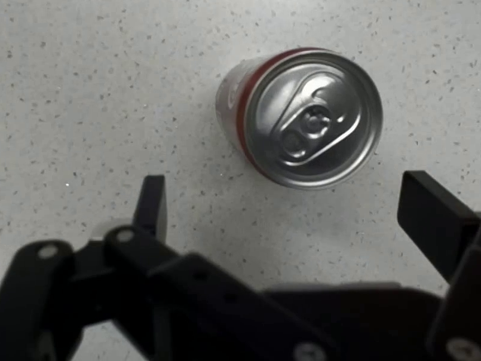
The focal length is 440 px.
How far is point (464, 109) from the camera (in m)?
0.287
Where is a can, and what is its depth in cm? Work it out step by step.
Position in the image: (299, 107)
Edge pixels: (286, 51), (316, 188)
Span in pixels = sqrt((316 - 286)**2 + (188 - 51)**2) = 140 px
Real span ~ 5.5 cm
Depth = focal length * real span / span in pixels = 440 * 5.5 / 140 = 17.3 cm
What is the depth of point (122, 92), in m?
0.269
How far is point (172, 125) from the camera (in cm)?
27.5
